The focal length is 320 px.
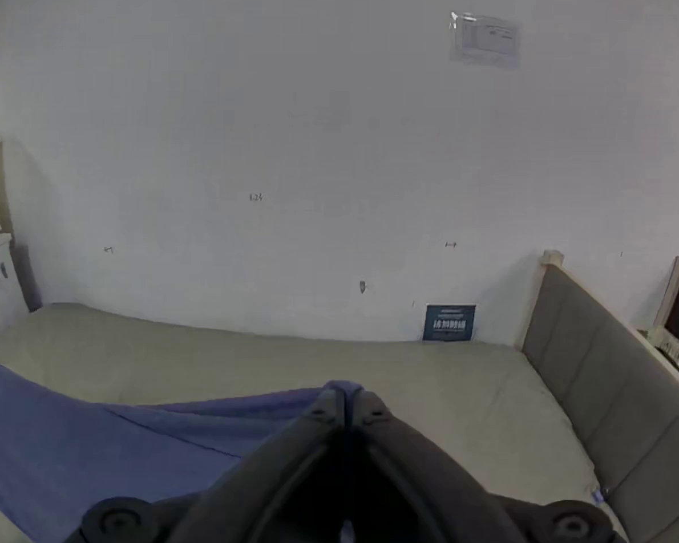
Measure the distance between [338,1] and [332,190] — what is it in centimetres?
56.8

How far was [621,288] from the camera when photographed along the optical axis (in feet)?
3.281

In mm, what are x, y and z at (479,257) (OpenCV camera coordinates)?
(452, -42, 985)

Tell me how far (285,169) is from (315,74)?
292 mm

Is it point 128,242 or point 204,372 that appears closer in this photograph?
point 204,372

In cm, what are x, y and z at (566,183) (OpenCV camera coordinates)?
(74.3, -28.1, 86.7)

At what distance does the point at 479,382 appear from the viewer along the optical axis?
85.2cm

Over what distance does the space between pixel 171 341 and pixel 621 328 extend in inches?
51.34

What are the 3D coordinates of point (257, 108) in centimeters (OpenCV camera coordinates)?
(-24.2, -46.9, 84.3)

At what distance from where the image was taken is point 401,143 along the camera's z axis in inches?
34.09

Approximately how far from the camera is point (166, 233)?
1.008 m

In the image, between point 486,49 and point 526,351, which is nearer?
point 486,49

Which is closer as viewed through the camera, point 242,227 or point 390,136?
point 390,136

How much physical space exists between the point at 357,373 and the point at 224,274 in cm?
54.0

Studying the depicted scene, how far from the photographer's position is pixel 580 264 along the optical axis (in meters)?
0.971

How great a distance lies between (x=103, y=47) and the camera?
748 mm

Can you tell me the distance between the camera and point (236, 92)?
0.826m

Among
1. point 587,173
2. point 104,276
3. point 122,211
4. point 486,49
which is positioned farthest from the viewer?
point 104,276

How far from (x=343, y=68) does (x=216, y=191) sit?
53.1cm

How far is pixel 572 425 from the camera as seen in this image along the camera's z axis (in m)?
0.619

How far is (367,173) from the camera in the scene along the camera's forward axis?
906mm

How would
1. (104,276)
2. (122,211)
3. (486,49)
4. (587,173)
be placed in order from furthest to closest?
1. (104,276)
2. (122,211)
3. (587,173)
4. (486,49)

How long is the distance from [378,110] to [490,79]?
1.167 feet
